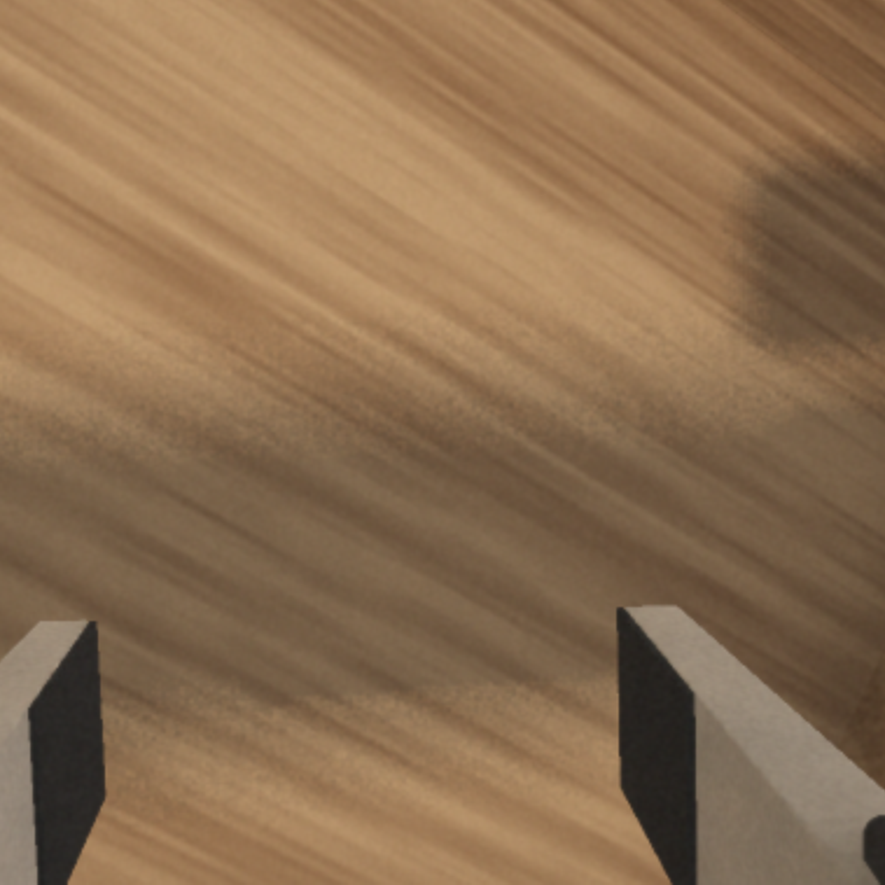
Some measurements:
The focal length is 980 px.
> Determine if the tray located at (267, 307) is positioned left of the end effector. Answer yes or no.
yes
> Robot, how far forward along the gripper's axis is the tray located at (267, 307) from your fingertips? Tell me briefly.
Approximately 4.2 centimetres.
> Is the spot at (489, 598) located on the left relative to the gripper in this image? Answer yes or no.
no
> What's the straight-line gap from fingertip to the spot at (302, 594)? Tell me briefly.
About 4.1 centimetres from the spot at (302, 594).
